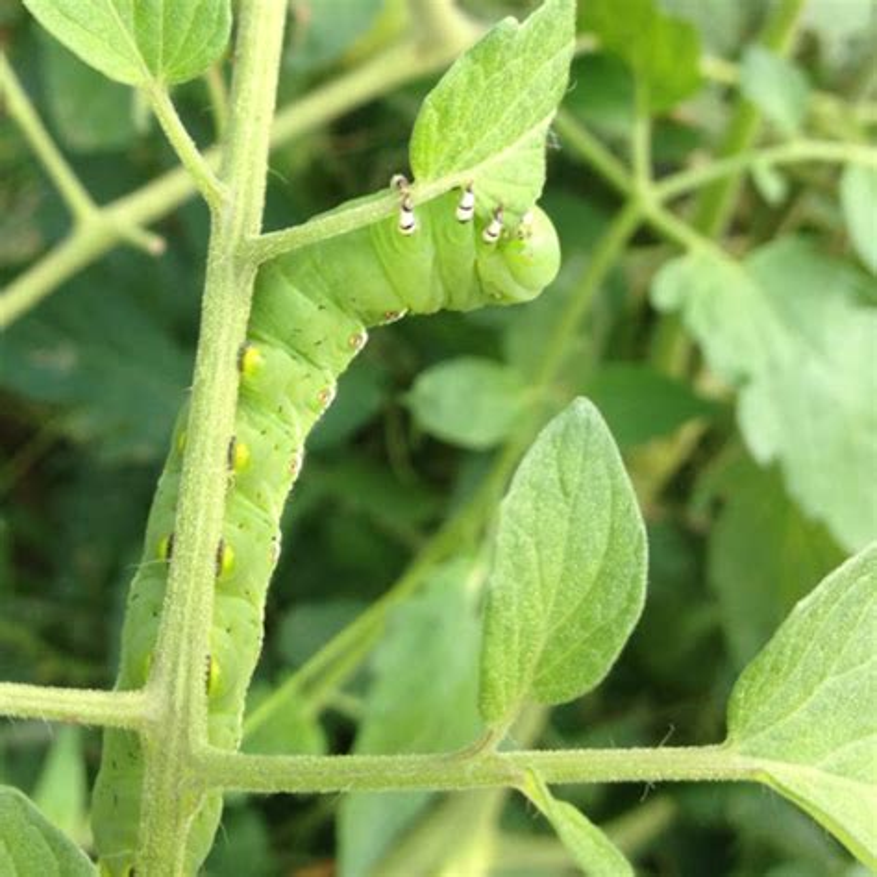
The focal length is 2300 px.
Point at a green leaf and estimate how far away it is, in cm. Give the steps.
Position in the image: (563, 568)
Edges: (507, 720), (592, 406)
Apparent size = √((592 − 507)² + (720 − 406)²) = 325 px
True size ≈ 2.7 cm
Depth = focal length × true size / apparent size = 2300 × 2.7 / 325 = 19.1 cm
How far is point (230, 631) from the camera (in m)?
0.21
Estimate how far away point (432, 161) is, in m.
0.19
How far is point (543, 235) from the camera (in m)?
0.21
